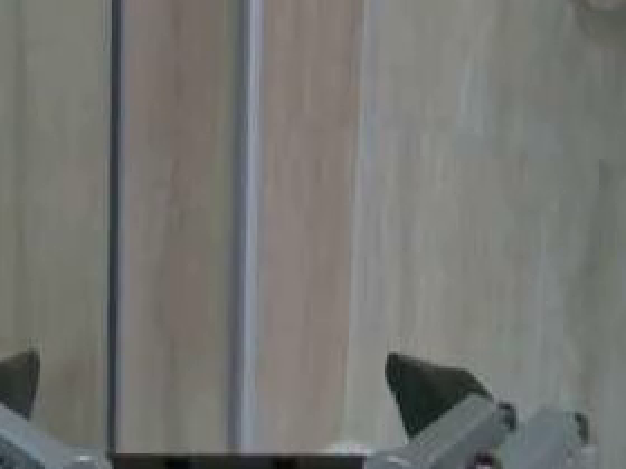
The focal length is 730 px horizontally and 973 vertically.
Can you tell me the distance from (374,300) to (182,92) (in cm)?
45.9

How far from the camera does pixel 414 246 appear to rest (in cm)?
118.5

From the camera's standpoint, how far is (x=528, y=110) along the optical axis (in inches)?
41.71

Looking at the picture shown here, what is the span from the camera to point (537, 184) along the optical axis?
1.06 meters

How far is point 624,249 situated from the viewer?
101.0cm

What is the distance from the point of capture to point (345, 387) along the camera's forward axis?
1298 millimetres

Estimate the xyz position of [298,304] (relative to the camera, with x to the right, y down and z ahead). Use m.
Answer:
(-0.029, 0.080, 1.176)

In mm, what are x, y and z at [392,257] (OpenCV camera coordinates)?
(118, 24, 1211)

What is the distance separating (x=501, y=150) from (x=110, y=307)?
29.34 inches

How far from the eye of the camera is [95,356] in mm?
476

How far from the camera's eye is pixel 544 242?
1.07m

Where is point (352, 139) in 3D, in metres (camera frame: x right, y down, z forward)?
(0.057, -0.118, 1.216)

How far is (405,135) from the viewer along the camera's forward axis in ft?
3.84

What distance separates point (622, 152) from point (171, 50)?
22.76 inches

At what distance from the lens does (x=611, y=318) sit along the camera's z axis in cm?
102.9

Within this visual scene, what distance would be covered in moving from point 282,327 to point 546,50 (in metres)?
0.48
